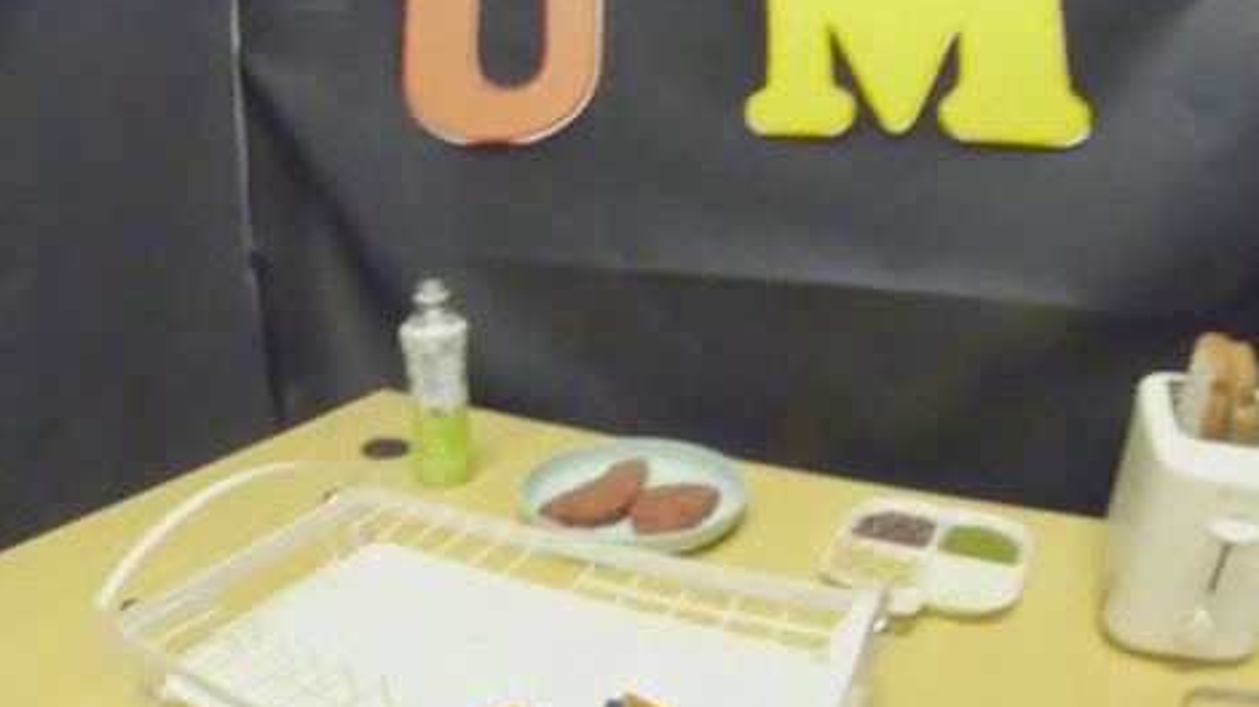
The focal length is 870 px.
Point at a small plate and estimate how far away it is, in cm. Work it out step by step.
Pixel: (689, 464)
Edges: (532, 469), (742, 511)
Span in pixels = sqrt((742 - 532)^2 + (511 - 469)^2) = 214 px
Real span ≈ 20.0 cm
Depth = focal length * real span / span in pixels = 870 * 20.0 / 214 = 81.3 cm
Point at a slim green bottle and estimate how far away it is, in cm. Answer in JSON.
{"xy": [437, 330], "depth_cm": 74.7}
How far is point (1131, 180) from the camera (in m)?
0.673
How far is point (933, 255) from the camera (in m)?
0.788
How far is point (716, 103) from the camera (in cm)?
85.1
